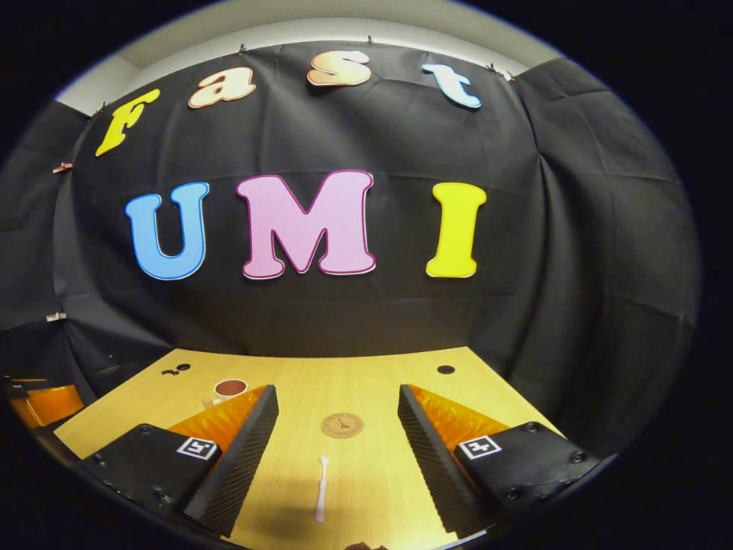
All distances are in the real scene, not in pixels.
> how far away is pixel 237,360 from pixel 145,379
335 mm.
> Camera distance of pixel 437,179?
639 mm.
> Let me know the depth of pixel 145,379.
440 mm.
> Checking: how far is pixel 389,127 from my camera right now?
588 mm.
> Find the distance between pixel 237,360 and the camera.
684 mm.
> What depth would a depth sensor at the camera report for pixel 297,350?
721 mm.
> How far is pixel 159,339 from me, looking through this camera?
639 mm.
